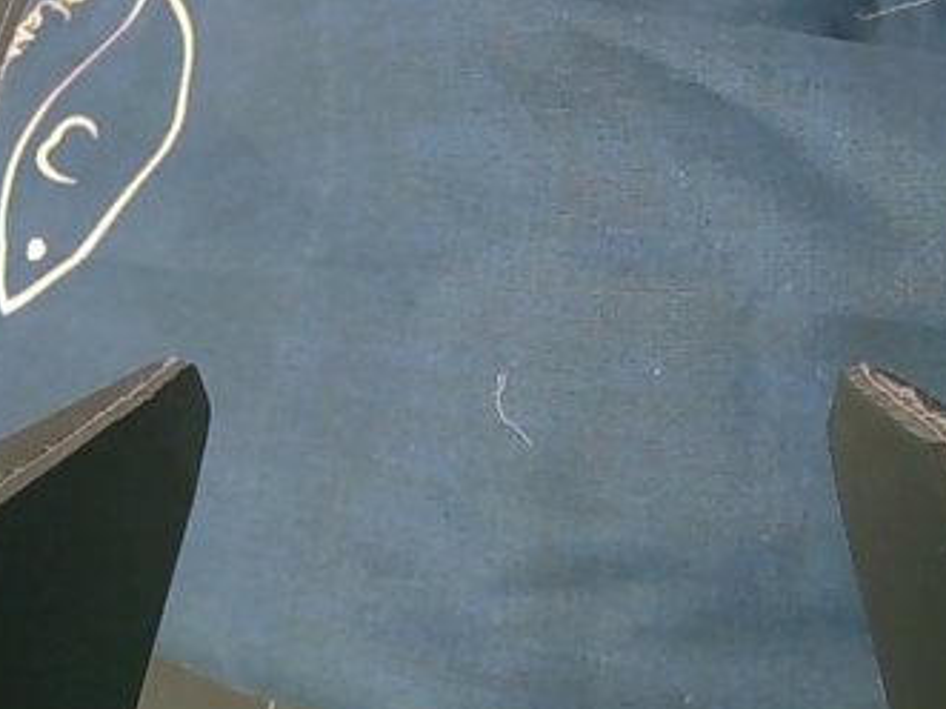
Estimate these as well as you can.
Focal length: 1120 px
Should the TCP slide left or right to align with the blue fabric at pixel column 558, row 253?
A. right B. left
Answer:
A. right
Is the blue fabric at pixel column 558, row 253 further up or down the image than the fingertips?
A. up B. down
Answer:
A. up
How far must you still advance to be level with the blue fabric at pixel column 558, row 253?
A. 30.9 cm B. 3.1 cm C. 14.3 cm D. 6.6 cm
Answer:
C. 14.3 cm
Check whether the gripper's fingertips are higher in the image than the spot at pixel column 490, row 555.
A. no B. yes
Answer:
B. yes
